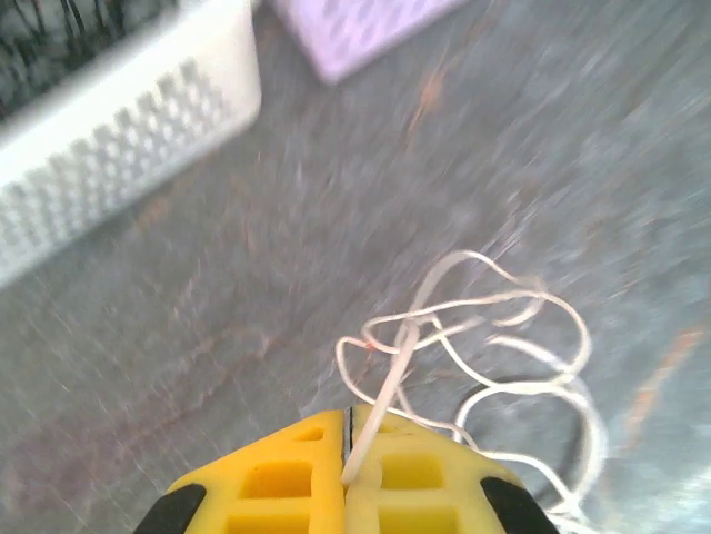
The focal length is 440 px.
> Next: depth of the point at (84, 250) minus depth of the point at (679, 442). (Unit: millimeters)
66 millimeters
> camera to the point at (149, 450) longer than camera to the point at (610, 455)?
yes
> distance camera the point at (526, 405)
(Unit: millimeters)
195 millimeters
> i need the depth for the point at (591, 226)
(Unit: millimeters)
205 millimeters
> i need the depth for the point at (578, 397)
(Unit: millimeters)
192 millimeters
